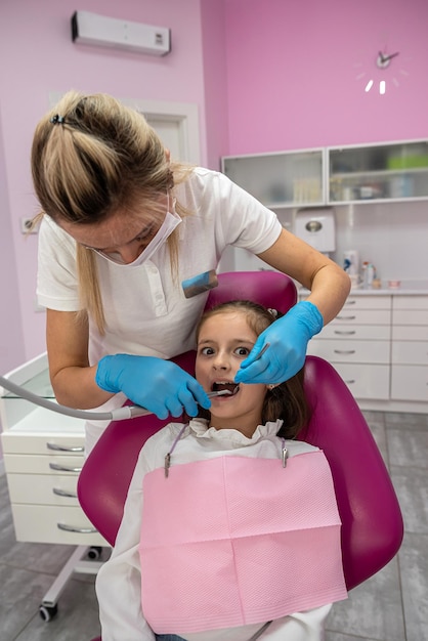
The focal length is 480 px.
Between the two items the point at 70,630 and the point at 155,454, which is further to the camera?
the point at 70,630

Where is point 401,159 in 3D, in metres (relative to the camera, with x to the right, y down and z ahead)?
(1.24, -1.07, 3.17)

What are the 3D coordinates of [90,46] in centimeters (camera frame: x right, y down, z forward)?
(-70, -156, 274)

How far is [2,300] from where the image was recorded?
2574 mm

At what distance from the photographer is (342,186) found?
3293mm

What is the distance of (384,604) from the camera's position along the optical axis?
5.49 feet

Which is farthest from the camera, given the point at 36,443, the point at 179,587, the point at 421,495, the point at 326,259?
the point at 421,495

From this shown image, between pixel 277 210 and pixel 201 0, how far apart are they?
144 centimetres

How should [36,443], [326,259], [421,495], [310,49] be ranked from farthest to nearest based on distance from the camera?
[310,49], [421,495], [36,443], [326,259]

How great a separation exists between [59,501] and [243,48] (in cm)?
328

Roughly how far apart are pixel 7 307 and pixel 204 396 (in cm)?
198

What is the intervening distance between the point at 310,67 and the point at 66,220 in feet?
10.6

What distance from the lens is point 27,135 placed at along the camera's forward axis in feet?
8.59

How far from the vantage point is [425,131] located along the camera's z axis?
3.28 m

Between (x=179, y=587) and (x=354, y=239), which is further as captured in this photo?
(x=354, y=239)

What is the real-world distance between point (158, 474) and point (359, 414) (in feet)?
1.52

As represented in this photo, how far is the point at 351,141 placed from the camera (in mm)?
3410

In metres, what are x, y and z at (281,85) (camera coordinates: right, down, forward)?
(0.49, -1.71, 3.49)

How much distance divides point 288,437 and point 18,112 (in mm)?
2349

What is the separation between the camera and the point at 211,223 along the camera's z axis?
1084mm

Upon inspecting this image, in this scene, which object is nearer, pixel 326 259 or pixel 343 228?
pixel 326 259

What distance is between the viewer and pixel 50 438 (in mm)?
1581

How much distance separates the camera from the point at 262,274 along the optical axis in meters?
1.31
